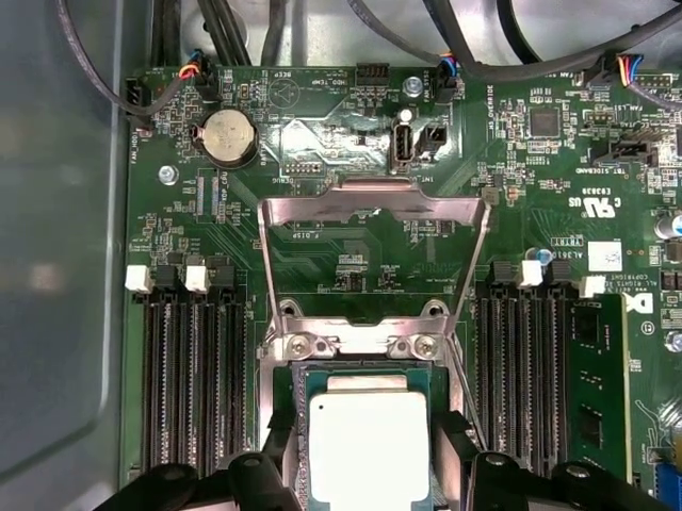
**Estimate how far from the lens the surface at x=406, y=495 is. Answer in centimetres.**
14.8 cm

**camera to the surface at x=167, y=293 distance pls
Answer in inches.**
5.8 in

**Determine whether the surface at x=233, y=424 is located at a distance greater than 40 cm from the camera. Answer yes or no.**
no

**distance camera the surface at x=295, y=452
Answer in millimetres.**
130 mm

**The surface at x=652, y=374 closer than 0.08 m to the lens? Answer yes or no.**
no

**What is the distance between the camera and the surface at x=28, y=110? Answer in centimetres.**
11.3 cm

